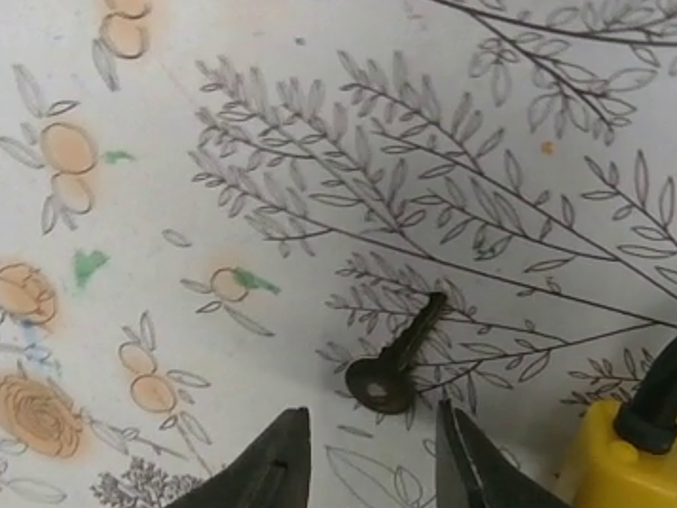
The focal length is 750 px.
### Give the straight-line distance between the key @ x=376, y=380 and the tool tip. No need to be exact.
1 cm

